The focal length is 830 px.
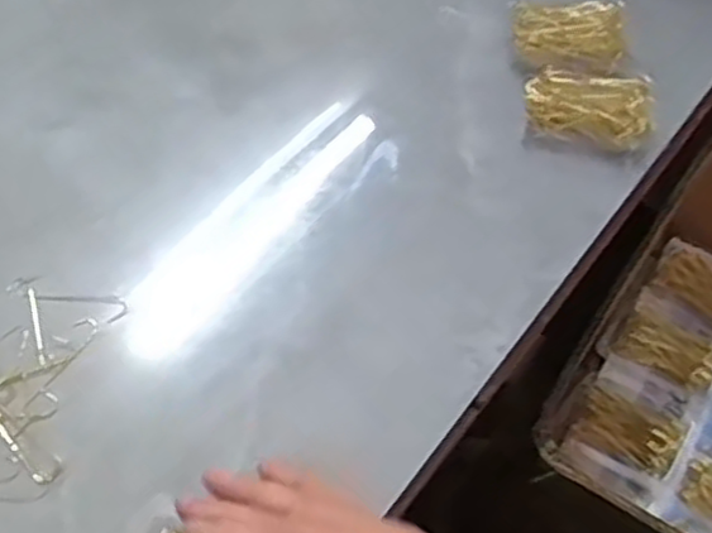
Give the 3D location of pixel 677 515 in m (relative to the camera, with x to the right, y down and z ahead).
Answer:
(0.220, 0.174, 0.614)

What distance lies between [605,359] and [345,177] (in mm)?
290

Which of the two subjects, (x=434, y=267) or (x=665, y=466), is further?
(x=665, y=466)

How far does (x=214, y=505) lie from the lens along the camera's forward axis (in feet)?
1.165

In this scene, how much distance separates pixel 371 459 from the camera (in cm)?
40.1

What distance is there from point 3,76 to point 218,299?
8.94 inches

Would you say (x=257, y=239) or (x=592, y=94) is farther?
(x=592, y=94)

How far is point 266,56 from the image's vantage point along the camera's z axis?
1.858ft

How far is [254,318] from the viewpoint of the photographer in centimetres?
45.3

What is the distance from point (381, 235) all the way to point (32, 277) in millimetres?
202

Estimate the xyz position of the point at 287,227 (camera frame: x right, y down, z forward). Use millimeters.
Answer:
(-41, -22, 484)

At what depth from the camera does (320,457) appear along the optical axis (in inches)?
15.66

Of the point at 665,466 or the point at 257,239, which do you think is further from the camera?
the point at 665,466

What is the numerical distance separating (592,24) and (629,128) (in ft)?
0.288

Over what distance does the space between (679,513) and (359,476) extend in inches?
12.66

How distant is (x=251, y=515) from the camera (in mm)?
350

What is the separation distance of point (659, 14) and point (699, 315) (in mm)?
241

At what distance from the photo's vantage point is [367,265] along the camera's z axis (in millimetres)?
479

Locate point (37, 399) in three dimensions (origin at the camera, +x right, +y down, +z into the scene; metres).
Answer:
(-0.163, 0.068, 0.409)

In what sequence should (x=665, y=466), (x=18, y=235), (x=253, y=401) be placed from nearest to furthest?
(x=253, y=401) → (x=18, y=235) → (x=665, y=466)

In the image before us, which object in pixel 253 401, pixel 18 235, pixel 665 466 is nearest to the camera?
pixel 253 401

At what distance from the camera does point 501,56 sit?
57.4 centimetres

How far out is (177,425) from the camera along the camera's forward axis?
16.17 inches
